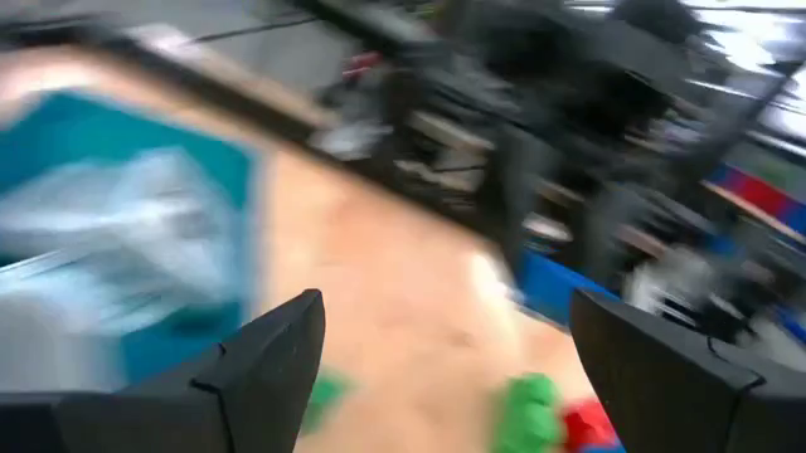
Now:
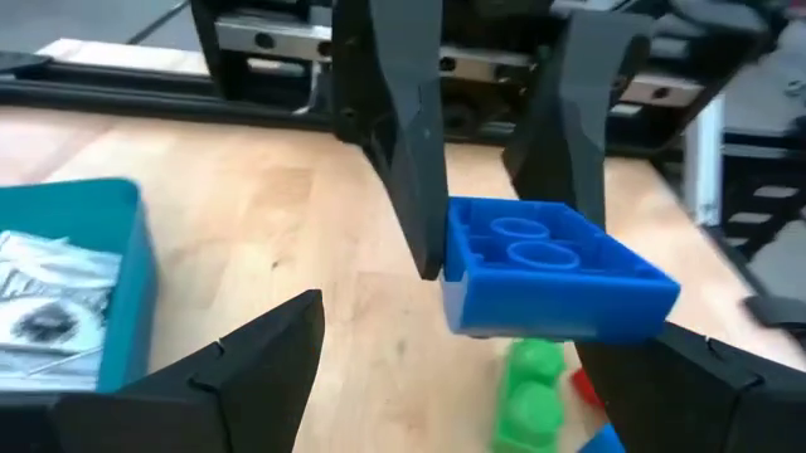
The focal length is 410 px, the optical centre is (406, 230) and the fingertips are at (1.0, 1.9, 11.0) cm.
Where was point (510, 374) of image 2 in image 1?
[514, 400]
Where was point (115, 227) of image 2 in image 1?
[225, 186]
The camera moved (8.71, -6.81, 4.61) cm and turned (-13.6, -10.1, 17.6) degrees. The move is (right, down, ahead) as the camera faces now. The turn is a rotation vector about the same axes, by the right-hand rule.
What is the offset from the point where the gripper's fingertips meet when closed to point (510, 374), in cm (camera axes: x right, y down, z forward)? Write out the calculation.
In image 1: (514, 400)
Lens distortion: small
Corrected for the turn = (514, 400) rotated by (13.6, 10.1, -17.6) degrees = (620, 252)
Disparity in y = 252 − 374 = -122 px
Pixels from centre = 252 − 230 = 22 px
Depth = (focal length × move down − pixels from centre × move ahead) ÷ disparity = (410 × (-6.81) − 22 × 4.61) ÷ (-122) = (-2792.1 − 101.42) ÷ (-122) = -2893.52 ÷ (-122) = 23.7 cm
Right of the camera = (x − centre x) × depth ÷ focal length = (510 − 406) × 23.7 ÷ 410 = 6.0 cm
Down from the camera = (y − centre y) × depth ÷ focal length = (374 − 230) × 23.7 ÷ 410 = 8.3 cm
From the fingertips = (right, down, depth) − fingertips = (6.0, 8.3, 23.7) − (1.0, 1.9, 11.0) = (5.0, 6.4, 12.7) cm
Between the fingers? no
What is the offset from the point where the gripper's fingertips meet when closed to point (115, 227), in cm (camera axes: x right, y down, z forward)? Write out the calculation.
In image 1: (225, 186)
Lens distortion: small
Corrected for the turn = (225, 186) rotated by (13.6, 10.1, -17.6) degrees = (281, 137)
Disparity in x = 281 − 115 = 166 px
Pixels from centre = 281 − 406 = -125 px
Depth = (focal length × move right − pixels from centre × move ahead) ÷ disparity = (410 × 8.71 − (-125) × 4.61) ÷ 166 = (3571.1 − (-576.25)) ÷ 166 = 4147.35 ÷ 166 = 25.0 cm
Right of the camera ≈ -18.0 cm
Down from the camera ≈ -0.2 cm
From the fingertips = (right, down, depth) − fingertips = (-18.0, -0.2, 25.0) − (1.0, 1.9, 11.0) = (-19.0, -2.1, 14.0) cm
Between the fingers? no
